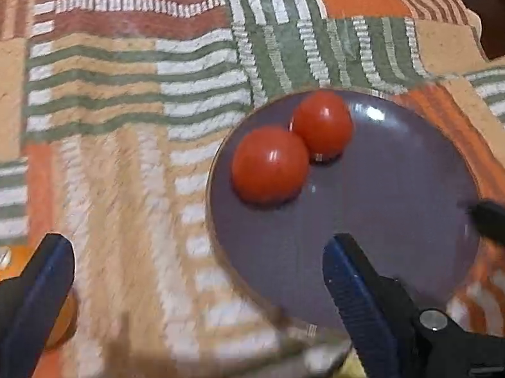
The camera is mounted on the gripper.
- Hey, the place where the smaller orange at 0,264 is: how would the big red tomato at 272,160 have to move to get there, in the camera's left/right, up/down and forward/back? I need it in cm.
- Left by 15.6 cm, down by 5.8 cm and back by 4.1 cm.
- To reach the purple plate at 400,189, which way would the big red tomato at 272,160 need to slide across the image, right or left?
- Right.
- Is the big red tomato at 272,160 wider than a width of 10 cm?
- No.
